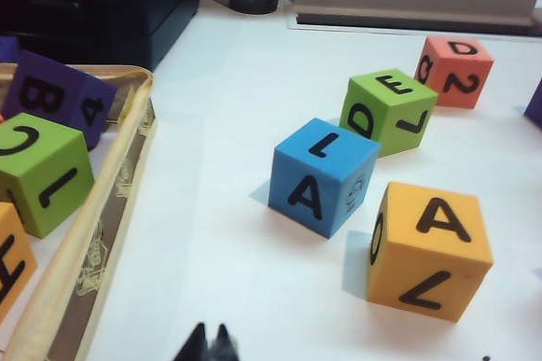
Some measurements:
- If I push the shallow tray located at (86, 255) from its left side, will it move away from the centre or toward the centre of the photo?
= toward the centre
- Measuring each object's horizontal distance from the right edge of the image, which is farther, the blue block located at (323, 176) or the yellow block located at (425, 248)?
= the blue block
- Cropping steadily from the left border, which object starts losing pixels first: the yellow block located at (425, 248) or the blue block located at (323, 176)?
= the blue block
